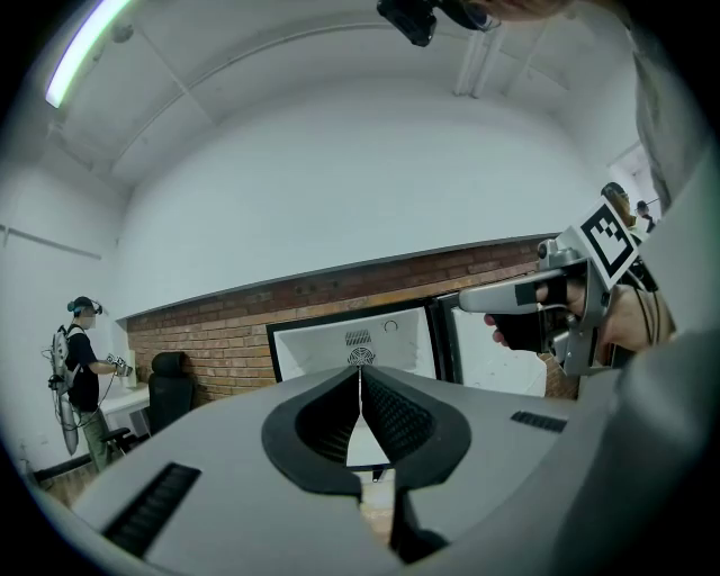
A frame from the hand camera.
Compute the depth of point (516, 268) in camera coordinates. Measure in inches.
30.7
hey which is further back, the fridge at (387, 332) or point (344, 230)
point (344, 230)
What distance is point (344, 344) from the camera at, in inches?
22.8
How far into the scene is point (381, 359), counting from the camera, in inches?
21.9
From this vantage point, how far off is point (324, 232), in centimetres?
72.1
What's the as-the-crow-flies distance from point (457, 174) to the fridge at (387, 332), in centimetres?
87.0
